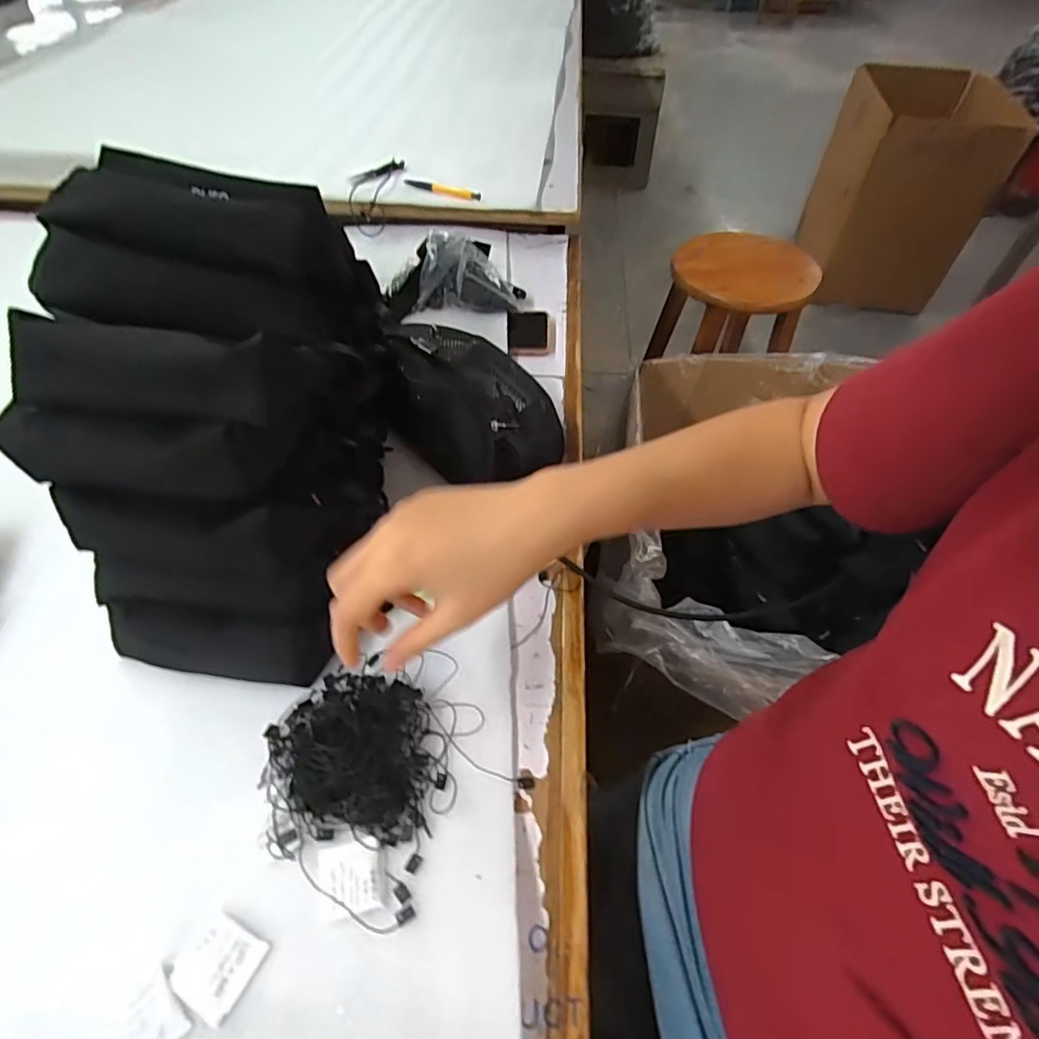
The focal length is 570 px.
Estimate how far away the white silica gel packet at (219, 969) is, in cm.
32.4
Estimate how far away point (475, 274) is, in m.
0.662
